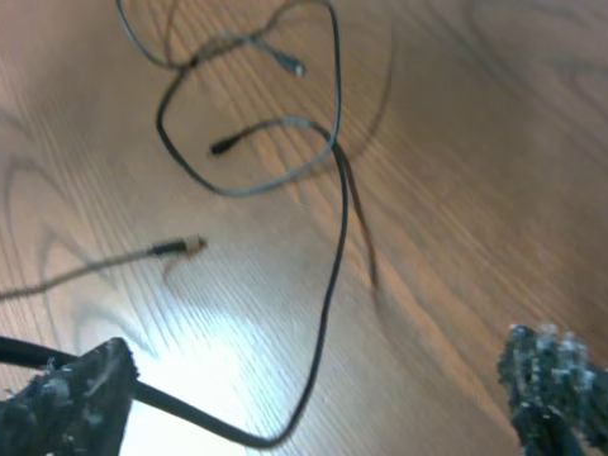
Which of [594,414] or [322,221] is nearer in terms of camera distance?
[594,414]

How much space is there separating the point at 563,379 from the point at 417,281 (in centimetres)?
25.6

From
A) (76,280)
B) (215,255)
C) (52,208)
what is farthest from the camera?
(52,208)

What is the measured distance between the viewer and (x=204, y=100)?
1.385 ft

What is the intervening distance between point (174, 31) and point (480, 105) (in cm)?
33.8

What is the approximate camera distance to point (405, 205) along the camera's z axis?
342mm

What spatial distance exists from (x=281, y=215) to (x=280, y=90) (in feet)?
0.426

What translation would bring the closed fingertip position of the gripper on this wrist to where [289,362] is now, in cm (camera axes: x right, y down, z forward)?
(-1.2, 7.4, 23.5)

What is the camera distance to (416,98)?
1.203 ft

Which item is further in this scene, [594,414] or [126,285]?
[126,285]

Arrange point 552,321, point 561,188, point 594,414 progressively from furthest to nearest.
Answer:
point 561,188 → point 552,321 → point 594,414

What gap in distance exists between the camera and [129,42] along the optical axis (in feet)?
1.546

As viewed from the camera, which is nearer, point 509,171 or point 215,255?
point 509,171

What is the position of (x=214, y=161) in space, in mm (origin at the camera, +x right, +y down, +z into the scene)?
(-87, -64, 399)

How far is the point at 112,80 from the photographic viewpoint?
0.462m

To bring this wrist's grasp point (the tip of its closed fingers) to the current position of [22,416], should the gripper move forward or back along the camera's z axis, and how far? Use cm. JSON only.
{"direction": "back", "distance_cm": 3.2}

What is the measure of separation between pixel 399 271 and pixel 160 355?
218mm

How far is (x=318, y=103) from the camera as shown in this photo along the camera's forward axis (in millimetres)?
389

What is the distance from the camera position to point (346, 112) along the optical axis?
379 millimetres

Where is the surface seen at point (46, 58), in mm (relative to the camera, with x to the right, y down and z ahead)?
(-315, -207, 499)

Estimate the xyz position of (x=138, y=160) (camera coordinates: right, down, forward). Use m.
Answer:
(-0.170, -0.070, 0.422)

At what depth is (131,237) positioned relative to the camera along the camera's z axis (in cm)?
39.9

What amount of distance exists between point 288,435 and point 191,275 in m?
0.157

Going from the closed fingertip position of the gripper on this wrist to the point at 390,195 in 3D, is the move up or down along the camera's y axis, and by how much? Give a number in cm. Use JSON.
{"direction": "up", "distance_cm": 6.2}

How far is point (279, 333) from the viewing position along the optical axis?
33.8 cm

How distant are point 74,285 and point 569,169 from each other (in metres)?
0.452

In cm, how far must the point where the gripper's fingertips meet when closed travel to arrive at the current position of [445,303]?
24.5
